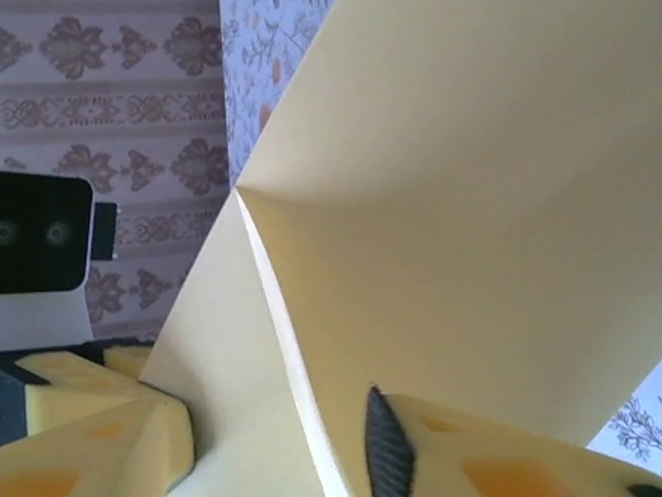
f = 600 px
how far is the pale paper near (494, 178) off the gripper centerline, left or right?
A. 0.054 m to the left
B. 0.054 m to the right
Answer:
B. 0.054 m to the right
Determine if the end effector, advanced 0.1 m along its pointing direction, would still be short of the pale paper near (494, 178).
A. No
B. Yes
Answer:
A. No
